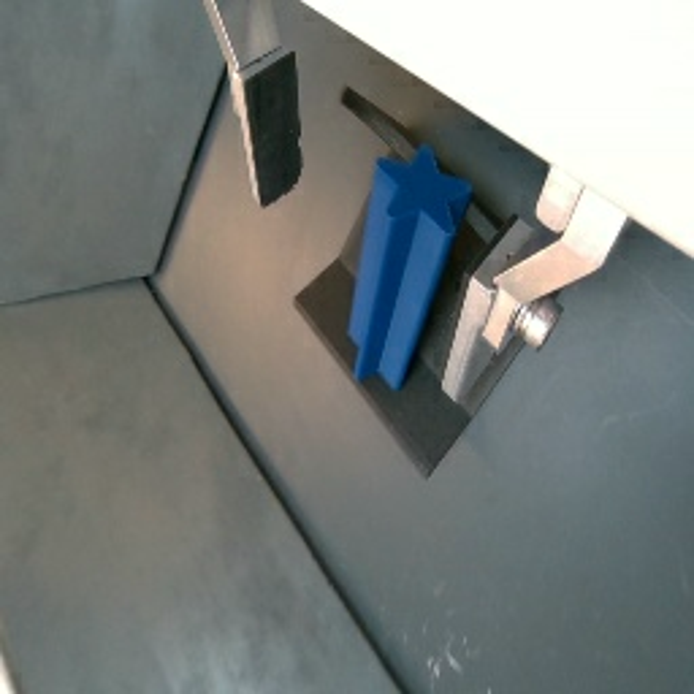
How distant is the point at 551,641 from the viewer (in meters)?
0.248

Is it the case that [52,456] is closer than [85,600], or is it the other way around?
[85,600]

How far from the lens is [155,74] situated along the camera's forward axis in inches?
12.92

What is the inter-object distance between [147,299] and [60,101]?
13.8 centimetres

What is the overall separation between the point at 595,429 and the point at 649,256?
0.235ft

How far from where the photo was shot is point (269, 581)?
12.55 inches

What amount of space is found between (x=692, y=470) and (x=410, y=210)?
17.2 centimetres

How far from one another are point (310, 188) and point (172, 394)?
0.601 ft

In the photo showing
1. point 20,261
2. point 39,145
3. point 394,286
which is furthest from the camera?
point 20,261

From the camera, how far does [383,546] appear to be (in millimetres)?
303

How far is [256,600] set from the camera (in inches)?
12.36

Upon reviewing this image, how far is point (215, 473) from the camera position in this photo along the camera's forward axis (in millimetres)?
346

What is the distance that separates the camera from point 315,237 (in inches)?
12.13

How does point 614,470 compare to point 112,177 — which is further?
point 112,177

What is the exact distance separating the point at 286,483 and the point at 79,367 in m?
0.206

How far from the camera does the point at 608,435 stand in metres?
0.223

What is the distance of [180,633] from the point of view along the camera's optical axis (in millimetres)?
307

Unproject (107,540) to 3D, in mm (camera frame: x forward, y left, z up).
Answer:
(328, 182, -114)

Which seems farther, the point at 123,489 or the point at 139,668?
the point at 123,489

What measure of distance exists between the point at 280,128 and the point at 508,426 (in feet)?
0.607

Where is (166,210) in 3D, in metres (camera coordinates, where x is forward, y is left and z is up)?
(0.376, 0.154, 0.092)

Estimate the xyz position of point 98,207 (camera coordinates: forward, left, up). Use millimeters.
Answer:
(370, 212, 92)

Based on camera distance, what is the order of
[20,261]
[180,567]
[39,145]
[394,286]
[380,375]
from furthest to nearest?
[20,261], [39,145], [180,567], [380,375], [394,286]
